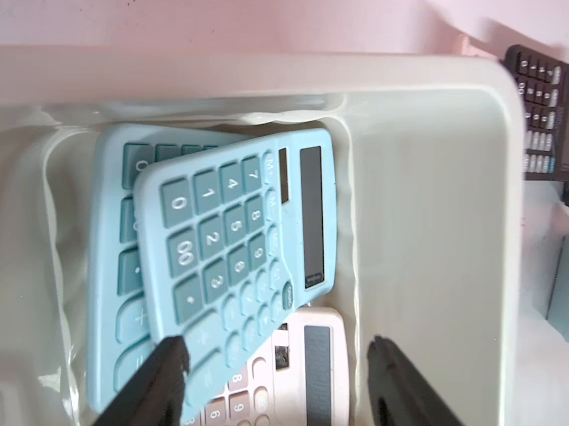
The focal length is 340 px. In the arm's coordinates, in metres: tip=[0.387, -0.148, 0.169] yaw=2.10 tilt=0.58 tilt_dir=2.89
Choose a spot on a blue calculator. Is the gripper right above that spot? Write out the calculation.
Blue calculator: pixel (234, 226)
Going straight down, the gripper lands at: (208, 265)
Offset right in the image ~ 0.017 m
Offset up in the image ~ 0.015 m
Image right, in the arm's axes = (cos(yaw), sin(yaw)) = (cos(2.10), sin(2.10)) = (-0.505, 0.863)
Image up, in the arm's axes = (-sin(yaw), cos(yaw)) = (-0.863, -0.505)
Move = offset right * image right + offset up * image up = 0.017 * (-0.505, 0.863) + 0.015 * (-0.863, -0.505) = (-0.022, 0.007) m
Goal = tip + move = (0.387, -0.148) + (-0.022, 0.007) = (0.365, -0.141) m
Distance to move = sqrt((-0.022)**2 + 0.007**2) = 0.023 m
Lined up (within 0.02 m)? 0.023 >= 0.02, so no
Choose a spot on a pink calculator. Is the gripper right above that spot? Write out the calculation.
Pink calculator: pixel (312, 392)
Going straight down, the gripper lands at: (208, 265)
Offset right in the image ~ 0.087 m
Offset up in the image ~ -0.119 m
Image right, in the arm's axes = (cos(yaw), sin(yaw)) = (cos(2.10), sin(2.10)) = (-0.505, 0.863)
Image up, in the arm's axes = (-sin(yaw), cos(yaw)) = (-0.863, -0.505)
Move = offset right * image right + offset up * image up = 0.087 * (-0.505, 0.863) + (-0.119) * (-0.863, -0.505) = (0.059, 0.135) m
Goal = tip + move = (0.387, -0.148) + (0.059, 0.135) = (0.446, -0.013) m
Distance to move = sqrt(0.059**2 + 0.135**2) = 0.147 m
Lined up (within 0.02 m)? 0.147 >= 0.02, so no
